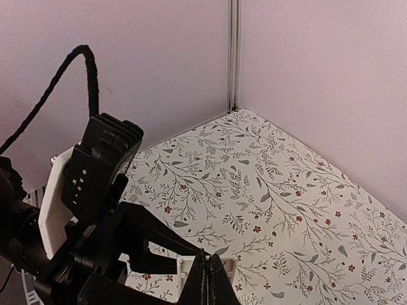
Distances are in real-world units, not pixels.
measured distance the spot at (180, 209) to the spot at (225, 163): 18.7 cm
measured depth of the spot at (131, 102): 60.1 cm
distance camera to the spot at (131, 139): 9.8 cm
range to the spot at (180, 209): 48.9 cm
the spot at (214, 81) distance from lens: 74.7 cm
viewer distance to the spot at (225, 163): 59.9 cm
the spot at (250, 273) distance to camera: 36.7 cm
